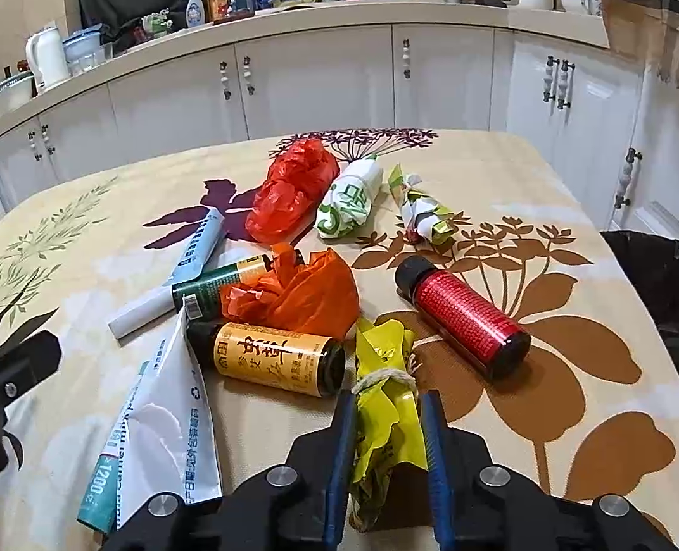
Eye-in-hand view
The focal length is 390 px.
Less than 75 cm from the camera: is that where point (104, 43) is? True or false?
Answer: false
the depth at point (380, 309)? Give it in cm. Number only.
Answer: 18.8
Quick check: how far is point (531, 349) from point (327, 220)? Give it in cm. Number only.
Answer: 14.1
